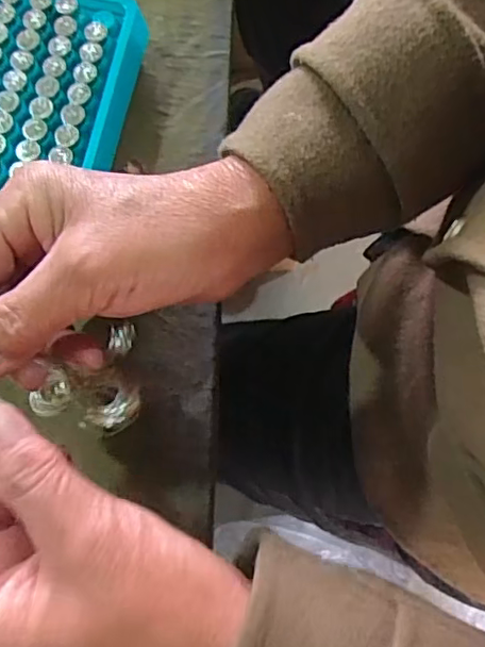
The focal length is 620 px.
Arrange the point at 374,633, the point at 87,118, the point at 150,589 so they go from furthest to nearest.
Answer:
the point at 87,118 → the point at 374,633 → the point at 150,589

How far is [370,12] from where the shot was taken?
23.2 centimetres

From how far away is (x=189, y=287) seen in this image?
0.753 feet

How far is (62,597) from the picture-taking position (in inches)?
7.52

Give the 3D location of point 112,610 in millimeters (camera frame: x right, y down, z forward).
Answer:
(-40, 87, 190)

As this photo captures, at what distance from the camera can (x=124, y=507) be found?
20.7 cm

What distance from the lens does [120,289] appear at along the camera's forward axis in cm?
21.4

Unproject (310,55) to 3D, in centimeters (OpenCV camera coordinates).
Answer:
(2.6, -10.3, 23.5)

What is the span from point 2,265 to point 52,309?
0.031 metres

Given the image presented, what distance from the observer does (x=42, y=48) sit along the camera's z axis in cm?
30.4

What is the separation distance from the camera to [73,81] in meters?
0.300

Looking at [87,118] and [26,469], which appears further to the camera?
[87,118]

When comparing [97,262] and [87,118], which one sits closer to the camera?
[97,262]

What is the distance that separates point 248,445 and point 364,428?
10.8 centimetres

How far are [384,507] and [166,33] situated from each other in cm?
32.2

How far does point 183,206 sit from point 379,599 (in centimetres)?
15.9

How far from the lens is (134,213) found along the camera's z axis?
0.708ft

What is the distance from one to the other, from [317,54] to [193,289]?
0.102 meters

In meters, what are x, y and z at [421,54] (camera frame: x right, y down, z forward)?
(0.066, -0.100, 0.226)

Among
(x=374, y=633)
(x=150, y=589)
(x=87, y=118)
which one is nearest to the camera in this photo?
(x=150, y=589)

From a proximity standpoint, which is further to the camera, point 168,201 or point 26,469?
point 168,201

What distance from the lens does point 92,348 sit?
0.797 ft

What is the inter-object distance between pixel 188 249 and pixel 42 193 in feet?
0.185
